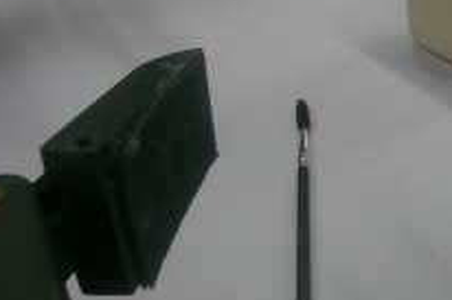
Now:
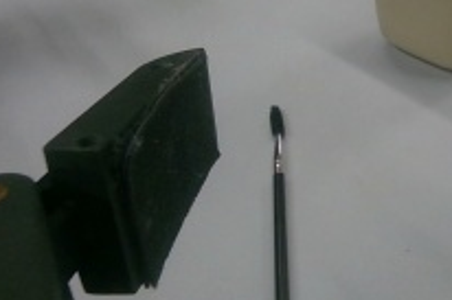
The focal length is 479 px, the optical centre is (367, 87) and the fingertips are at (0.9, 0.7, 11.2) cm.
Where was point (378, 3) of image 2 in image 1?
[409, 3]
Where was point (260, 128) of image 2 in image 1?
[285, 121]
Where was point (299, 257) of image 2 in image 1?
[321, 253]
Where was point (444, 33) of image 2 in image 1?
out of view
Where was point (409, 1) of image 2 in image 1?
[442, 2]
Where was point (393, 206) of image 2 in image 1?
[416, 207]
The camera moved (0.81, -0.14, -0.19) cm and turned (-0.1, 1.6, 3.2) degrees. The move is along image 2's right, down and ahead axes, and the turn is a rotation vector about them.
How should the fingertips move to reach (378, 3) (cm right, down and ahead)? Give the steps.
Match in image 1: (409, 3)
Lens distortion: small
Corrected for the turn = (409, 3) rotated by (0.1, -1.6, -3.2) degrees = (391, 0)
Parallax in x = 391 − 378 = 13 px
Pixels from centre = 391 − 367 = 24 px
Depth = (focal length × move right − pixels from centre × move ahead) ÷ parallax = (479 × 0.81 − 24 × (-0.19)) ÷ 13 = (387.99 − (-4.56)) ÷ 13 = 392.55 ÷ 13 = 30.2 cm
Right of the camera = (x − centre x) × depth ÷ focal length = (378 − 367) × 30.2 ÷ 479 = 0.7 cm
Down from the camera = (y − centre y) × depth ÷ focal length = (3 − 87) × 30.2 ÷ 479 = -5.3 cm
From the fingertips = (right, down, depth) − fingertips = (0.7, -5.3, 30.2) − (0.9, 0.7, 11.2) = (-0.2, -6.0, 19.0) cm
Between the fingers? no
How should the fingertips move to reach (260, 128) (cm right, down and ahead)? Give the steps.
Match in image 1: (285, 121)
Lens distortion: small, but the shift is too small to rely on once the turn is undone
Depth ≈ 28.2 cm
Right of the camera = (x − centre x) × depth ÷ focal length = (260 − 367) × 28.2 ÷ 479 = -6.3 cm
Down from the camera = (y − centre y) × depth ÷ focal length = (128 − 87) × 28.2 ÷ 479 = 2.4 cm
From the fingertips = (right, down, depth) − fingertips = (-6.3, 2.4, 28.2) − (0.9, 0.7, 11.2) = (-7.2, 1.7, 17.0) cm
Between the fingers? no
